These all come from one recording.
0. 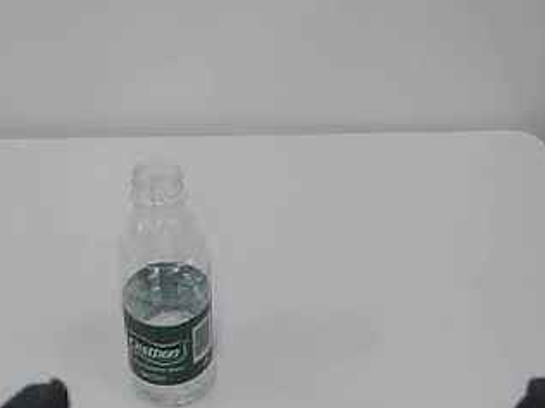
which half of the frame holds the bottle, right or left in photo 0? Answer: left
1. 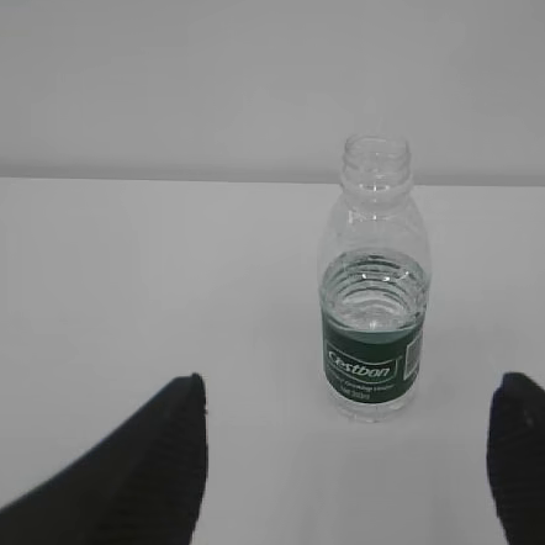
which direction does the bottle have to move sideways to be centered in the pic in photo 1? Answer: left
